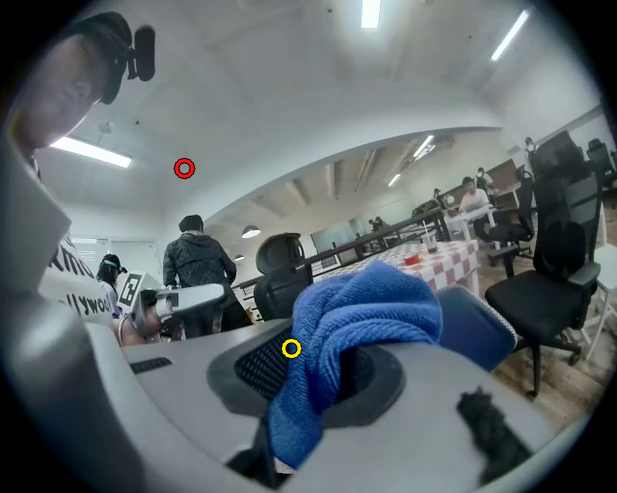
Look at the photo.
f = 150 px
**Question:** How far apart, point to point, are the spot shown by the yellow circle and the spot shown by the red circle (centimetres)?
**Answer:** 343.6 centimetres.

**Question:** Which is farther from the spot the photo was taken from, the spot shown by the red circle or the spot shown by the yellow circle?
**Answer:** The spot shown by the red circle.

